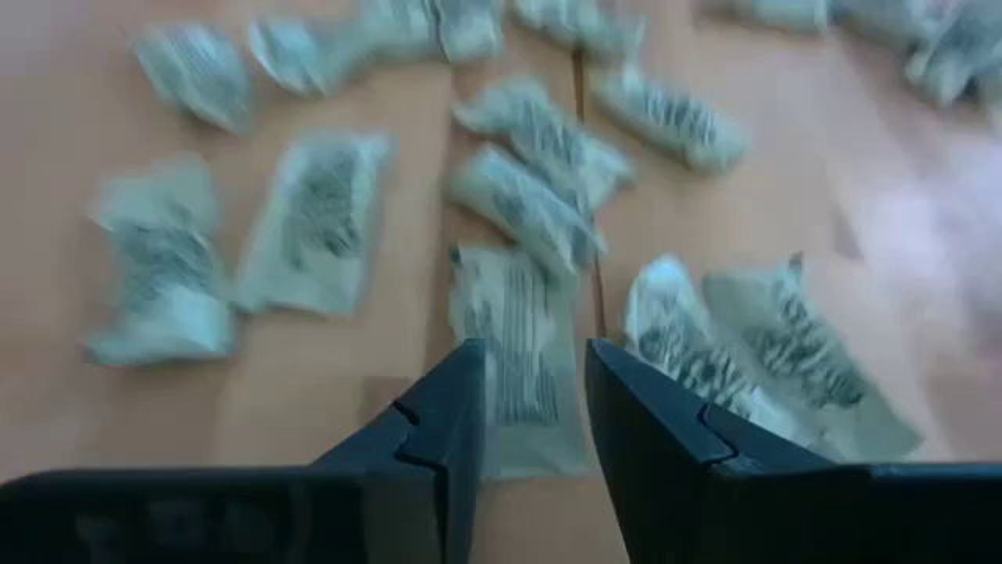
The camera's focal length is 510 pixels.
Tell me which way the green-white paper packet at (304, 268) should move sideways to be centred in the frame.
=> right
Toward the pale green packet at (808, 370): must the green-white paper packet at (304, 268) shift left or right in the frame?
=> right
Looking at this image, is the green-white paper packet at (304, 268) narrow enough for a gripper whose fingers open to 5cm? Yes or no?
=> yes
To reach the pale green packet at (808, 370) in this image, which way should the green-white paper packet at (304, 268) go vertically?
=> down
